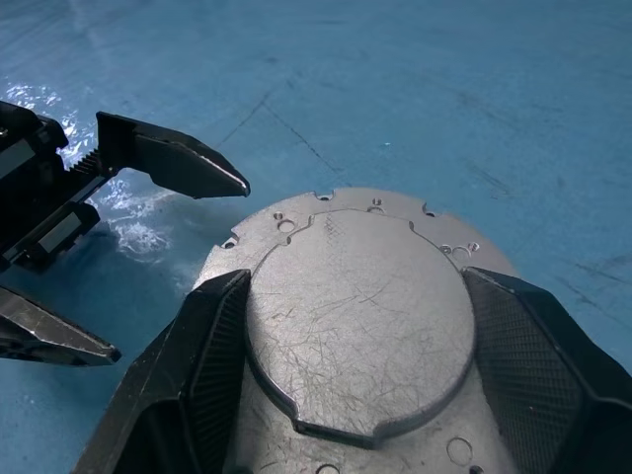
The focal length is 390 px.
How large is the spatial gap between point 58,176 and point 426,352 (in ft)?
0.531

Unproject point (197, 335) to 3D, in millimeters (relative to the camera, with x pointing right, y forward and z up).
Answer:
(-21, 72, -18)

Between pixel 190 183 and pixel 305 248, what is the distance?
0.081 m

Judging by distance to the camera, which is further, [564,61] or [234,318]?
[564,61]

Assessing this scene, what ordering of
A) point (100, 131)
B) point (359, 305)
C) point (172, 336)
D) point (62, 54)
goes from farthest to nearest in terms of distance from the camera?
point (62, 54) > point (100, 131) > point (359, 305) > point (172, 336)

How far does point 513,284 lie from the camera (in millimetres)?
85

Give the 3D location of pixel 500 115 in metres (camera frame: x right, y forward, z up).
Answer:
(0.097, 0.201, 0.064)

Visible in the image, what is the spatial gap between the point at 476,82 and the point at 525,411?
0.199m

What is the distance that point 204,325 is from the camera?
2.94 inches

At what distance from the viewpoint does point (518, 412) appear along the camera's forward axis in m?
0.074

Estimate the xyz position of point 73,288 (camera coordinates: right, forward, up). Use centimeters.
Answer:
(-11.6, 18.7, -2.4)

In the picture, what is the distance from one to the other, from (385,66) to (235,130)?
4.11 inches

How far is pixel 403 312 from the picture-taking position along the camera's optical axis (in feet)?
0.303

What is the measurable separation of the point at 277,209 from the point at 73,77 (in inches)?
13.06

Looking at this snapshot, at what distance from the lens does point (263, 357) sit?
8.6cm

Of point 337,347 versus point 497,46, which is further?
point 497,46

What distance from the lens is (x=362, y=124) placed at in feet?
0.714

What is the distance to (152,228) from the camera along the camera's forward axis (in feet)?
0.658

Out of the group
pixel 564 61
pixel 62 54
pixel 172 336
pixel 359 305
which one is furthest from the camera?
pixel 62 54

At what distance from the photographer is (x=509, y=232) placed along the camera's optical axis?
159 mm

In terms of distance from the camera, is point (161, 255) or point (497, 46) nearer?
point (161, 255)

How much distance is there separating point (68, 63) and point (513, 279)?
17.11 inches

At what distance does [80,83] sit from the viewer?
0.333 metres
